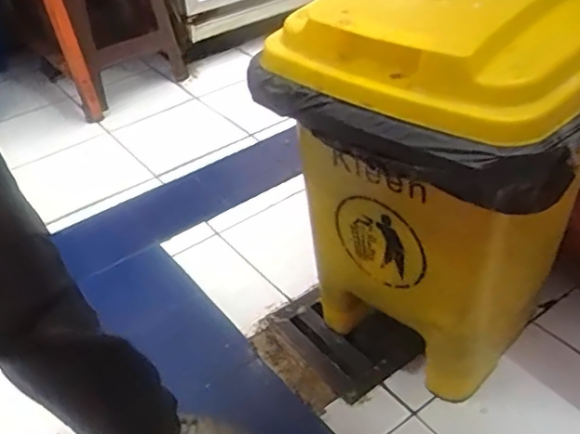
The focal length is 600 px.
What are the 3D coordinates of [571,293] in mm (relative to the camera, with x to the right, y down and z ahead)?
(528, 144, 1142)

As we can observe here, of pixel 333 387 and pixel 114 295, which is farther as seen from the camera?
pixel 114 295

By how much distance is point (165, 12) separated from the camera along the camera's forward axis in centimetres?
191.5

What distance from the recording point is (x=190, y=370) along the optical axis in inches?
42.41

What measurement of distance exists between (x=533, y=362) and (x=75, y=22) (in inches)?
58.34

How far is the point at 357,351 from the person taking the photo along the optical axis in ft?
3.539

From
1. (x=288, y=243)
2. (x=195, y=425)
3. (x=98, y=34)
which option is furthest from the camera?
(x=98, y=34)

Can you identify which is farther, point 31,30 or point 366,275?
point 31,30

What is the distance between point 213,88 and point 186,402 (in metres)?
1.136

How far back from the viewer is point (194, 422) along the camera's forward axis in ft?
3.038

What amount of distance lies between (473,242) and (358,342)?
0.407 m

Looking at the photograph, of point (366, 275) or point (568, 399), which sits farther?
point (568, 399)

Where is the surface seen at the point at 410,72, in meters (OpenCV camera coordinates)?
(0.134, -0.161, 0.672)

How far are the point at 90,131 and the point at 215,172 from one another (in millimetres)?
451

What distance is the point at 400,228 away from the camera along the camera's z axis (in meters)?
0.825

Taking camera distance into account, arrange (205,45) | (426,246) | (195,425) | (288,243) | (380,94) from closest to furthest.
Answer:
1. (380,94)
2. (426,246)
3. (195,425)
4. (288,243)
5. (205,45)

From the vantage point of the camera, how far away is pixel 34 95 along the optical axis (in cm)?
193.8

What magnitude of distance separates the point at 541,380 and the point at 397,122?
635 millimetres

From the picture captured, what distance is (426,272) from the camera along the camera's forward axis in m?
0.842

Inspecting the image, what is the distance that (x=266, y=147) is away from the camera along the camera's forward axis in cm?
164.8

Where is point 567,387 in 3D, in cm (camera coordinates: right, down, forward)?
(48.1, 29.7, 105.3)

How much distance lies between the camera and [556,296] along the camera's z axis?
1.135 meters

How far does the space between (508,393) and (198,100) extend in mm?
1286
